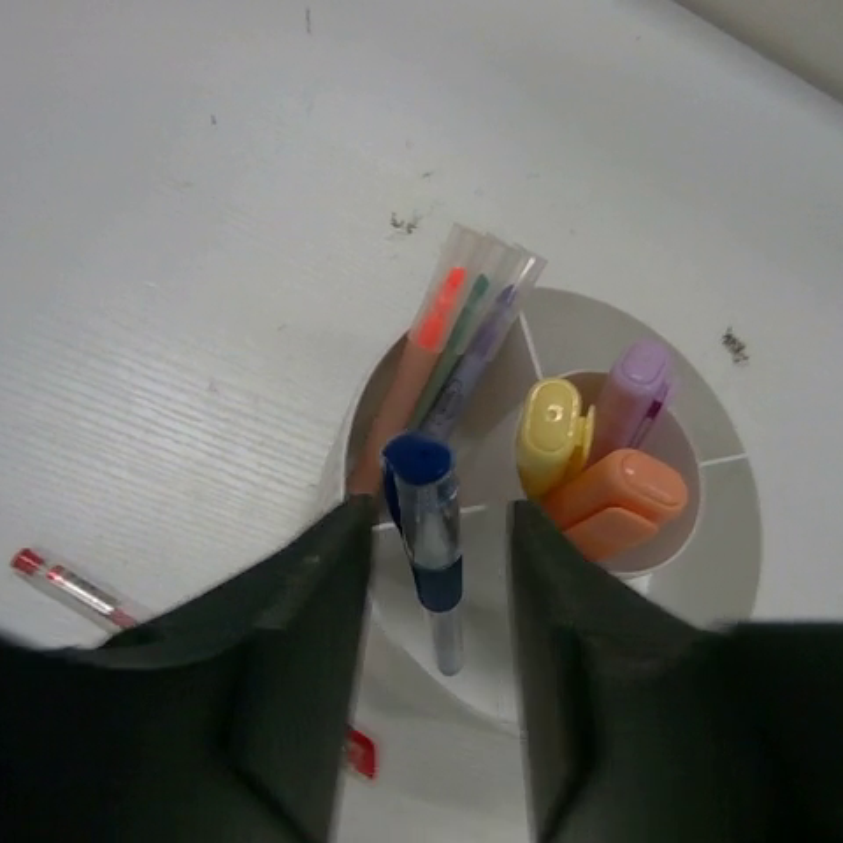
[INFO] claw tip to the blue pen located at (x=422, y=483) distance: 15 millimetres
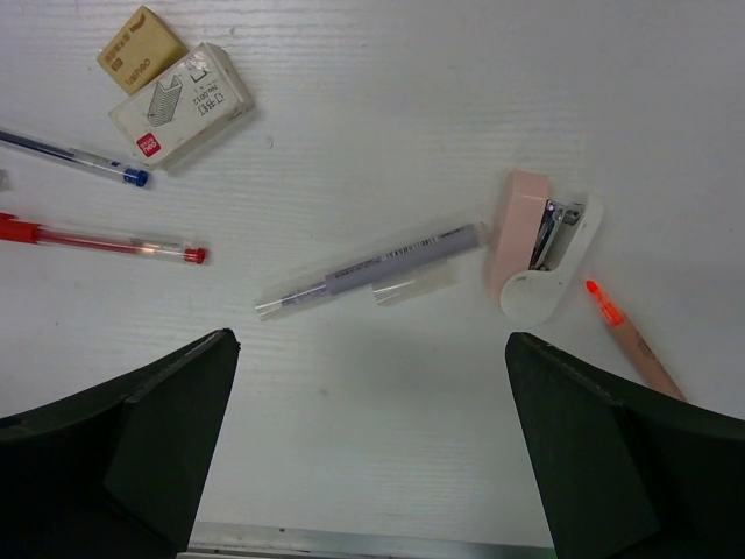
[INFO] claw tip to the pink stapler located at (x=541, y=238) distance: 100 millimetres
